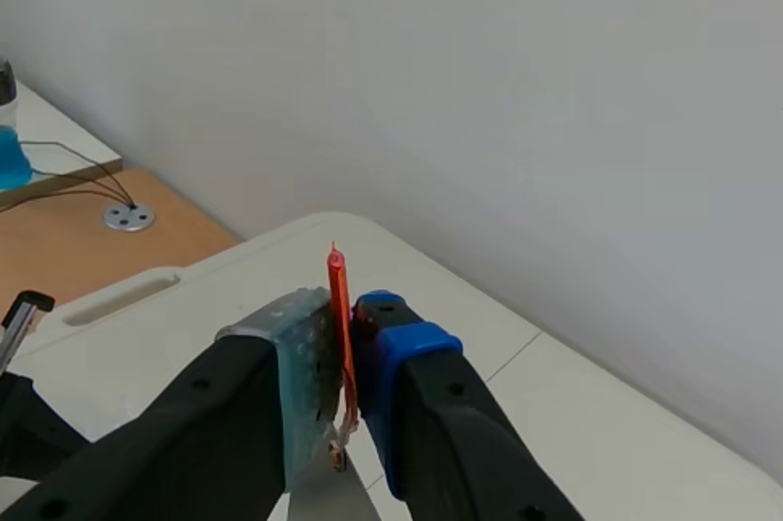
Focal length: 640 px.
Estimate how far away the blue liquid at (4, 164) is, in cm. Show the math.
Actual size ≈ 9.1 cm
Edges: (3, 126), (6, 187)
Size in pixels = √((6 − 3)² + (187 − 126)²) = 61 px
Depth = focal length × actual size ÷ size in pixels = 640 × 9.1 ÷ 61 = 95.5 cm
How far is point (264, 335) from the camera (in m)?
0.103
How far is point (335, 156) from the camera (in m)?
0.798
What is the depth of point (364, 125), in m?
0.748
